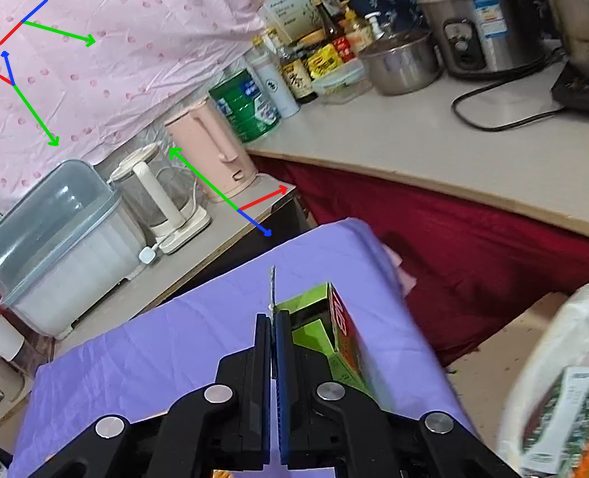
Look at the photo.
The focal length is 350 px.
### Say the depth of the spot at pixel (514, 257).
About 477mm

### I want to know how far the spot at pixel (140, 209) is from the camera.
About 768mm

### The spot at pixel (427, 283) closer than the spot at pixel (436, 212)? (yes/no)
No

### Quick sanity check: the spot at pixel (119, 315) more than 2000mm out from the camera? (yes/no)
No

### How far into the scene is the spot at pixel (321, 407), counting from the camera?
About 75mm

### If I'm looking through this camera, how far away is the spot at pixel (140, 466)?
About 59mm

